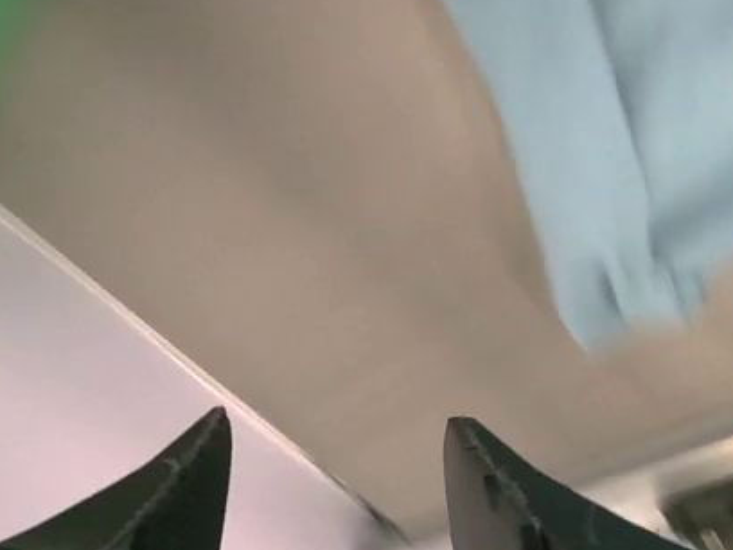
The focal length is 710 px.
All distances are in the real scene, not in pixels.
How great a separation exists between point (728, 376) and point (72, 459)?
327mm

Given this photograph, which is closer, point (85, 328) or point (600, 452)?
point (600, 452)

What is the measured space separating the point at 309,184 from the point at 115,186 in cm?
9.0

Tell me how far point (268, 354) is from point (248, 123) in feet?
0.423

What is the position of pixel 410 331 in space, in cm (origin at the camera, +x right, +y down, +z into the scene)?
(2.0, 2.7, 33.0)

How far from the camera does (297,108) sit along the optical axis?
0.889 feet

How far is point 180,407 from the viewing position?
0.411 m

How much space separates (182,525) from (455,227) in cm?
20.9

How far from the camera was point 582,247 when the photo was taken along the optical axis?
282mm

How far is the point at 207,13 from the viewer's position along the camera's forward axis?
256 millimetres

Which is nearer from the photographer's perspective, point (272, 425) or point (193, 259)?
point (193, 259)

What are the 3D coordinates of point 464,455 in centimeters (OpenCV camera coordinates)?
(1.7, 3.1, 12.1)

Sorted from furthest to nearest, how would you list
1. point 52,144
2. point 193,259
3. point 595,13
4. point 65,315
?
point 65,315 → point 193,259 → point 52,144 → point 595,13

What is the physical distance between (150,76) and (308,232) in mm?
87

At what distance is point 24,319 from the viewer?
1.260 feet

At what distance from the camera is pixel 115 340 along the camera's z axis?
15.74 inches

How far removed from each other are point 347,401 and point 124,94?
7.29 inches

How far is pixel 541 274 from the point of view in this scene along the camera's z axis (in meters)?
0.295

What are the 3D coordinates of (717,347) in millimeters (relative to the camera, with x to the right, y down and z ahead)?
(149, 31, 299)

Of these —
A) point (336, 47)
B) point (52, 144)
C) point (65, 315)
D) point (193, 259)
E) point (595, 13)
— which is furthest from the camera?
point (65, 315)

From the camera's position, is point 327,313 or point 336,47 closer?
point 336,47

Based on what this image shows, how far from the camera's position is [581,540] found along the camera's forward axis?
0.254 feet

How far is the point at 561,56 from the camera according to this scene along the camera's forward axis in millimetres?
239
